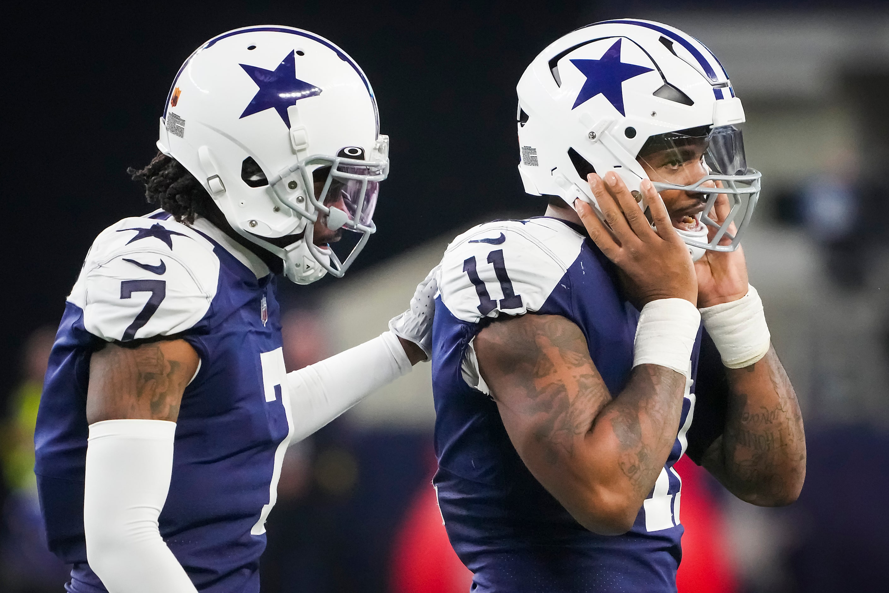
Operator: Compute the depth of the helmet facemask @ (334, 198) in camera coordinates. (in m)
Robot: Roughly 1.79 meters
